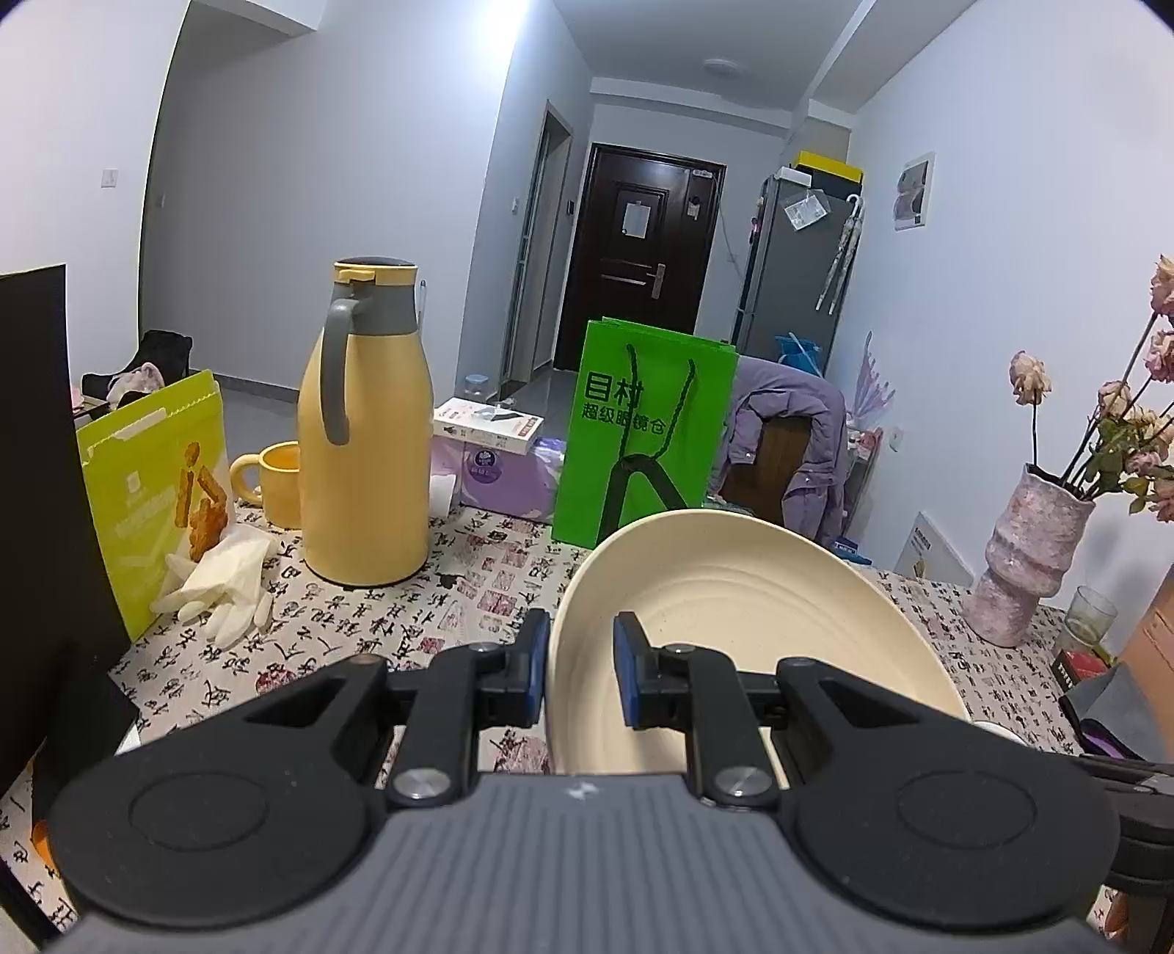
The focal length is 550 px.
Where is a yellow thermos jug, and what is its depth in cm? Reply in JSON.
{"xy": [365, 402], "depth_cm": 44.6}
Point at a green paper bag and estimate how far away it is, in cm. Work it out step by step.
Position in the image: (617, 478)
Edge pixels: (569, 426), (714, 455)
Apparent span = √((714 − 569)² + (455 − 426)²) = 148 px
Physical span ≈ 16.8 cm
Depth = focal length × physical span / apparent span = 550 × 16.8 / 148 = 62.4 cm
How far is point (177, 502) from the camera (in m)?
0.41
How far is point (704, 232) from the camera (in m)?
4.33
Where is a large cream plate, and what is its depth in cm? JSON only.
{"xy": [735, 584], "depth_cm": 21.4}
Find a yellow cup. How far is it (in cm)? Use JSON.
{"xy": [275, 494], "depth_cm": 56.7}
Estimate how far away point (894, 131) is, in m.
2.02
